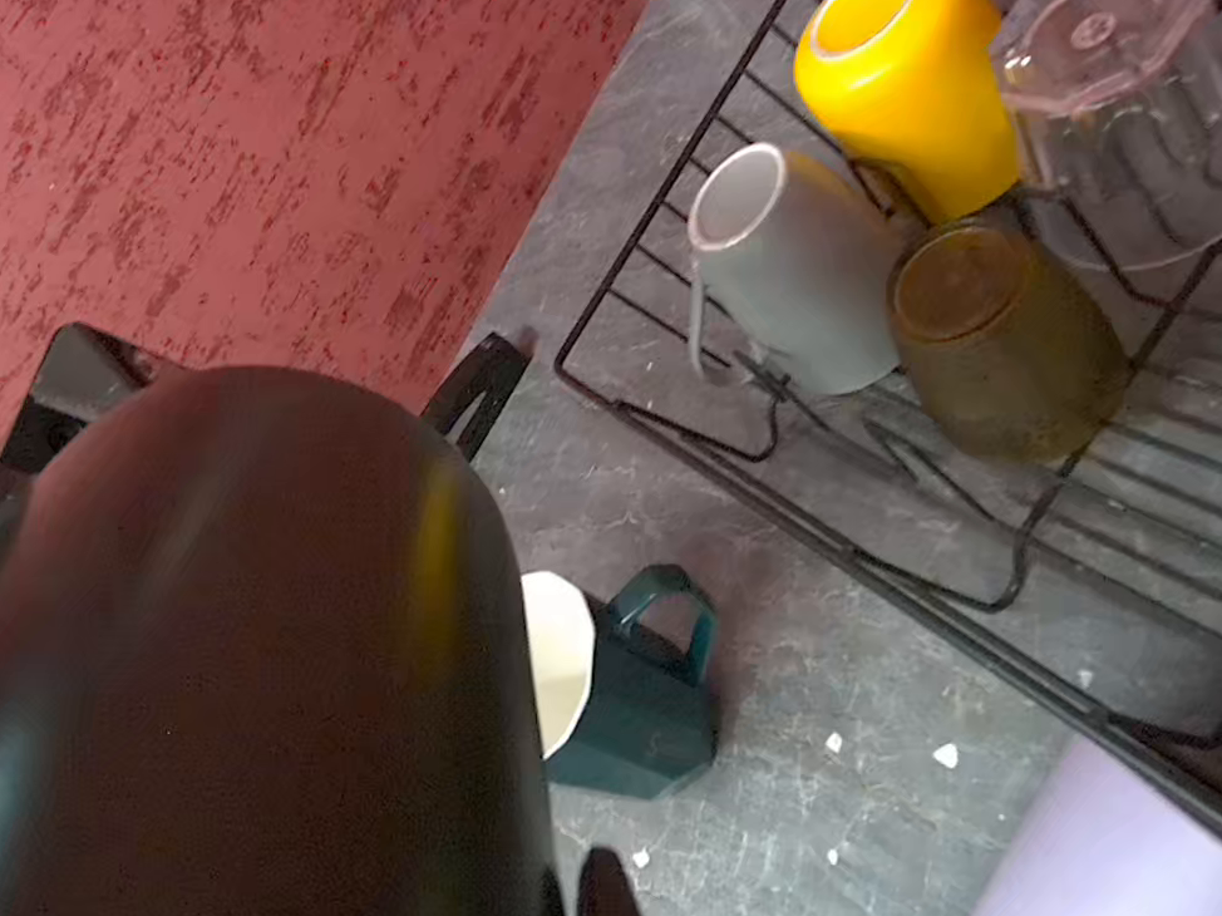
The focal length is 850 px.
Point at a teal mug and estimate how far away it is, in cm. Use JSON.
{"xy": [619, 685], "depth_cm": 35.7}
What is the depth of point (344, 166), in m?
0.731
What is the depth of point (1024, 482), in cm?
36.5
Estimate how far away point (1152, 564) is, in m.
0.319
